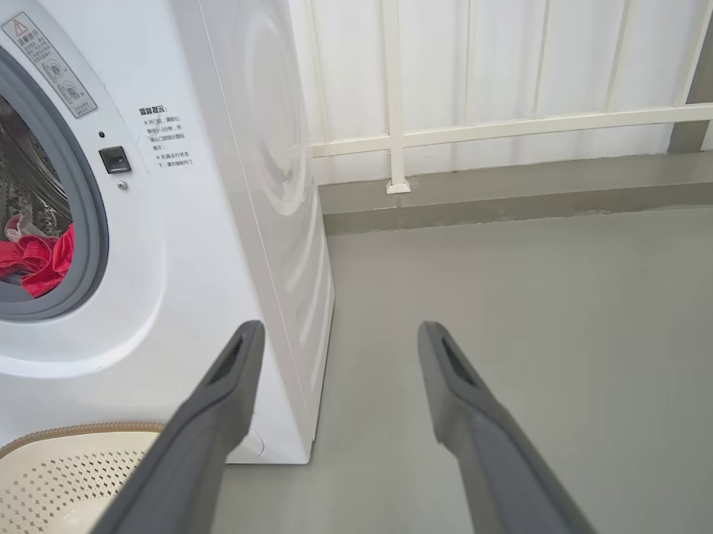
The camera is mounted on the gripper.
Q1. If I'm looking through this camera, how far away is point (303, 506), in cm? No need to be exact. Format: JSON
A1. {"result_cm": 51}

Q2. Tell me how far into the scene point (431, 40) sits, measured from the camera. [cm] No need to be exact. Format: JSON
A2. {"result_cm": 115}

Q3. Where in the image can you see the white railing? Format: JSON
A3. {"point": [534, 120]}

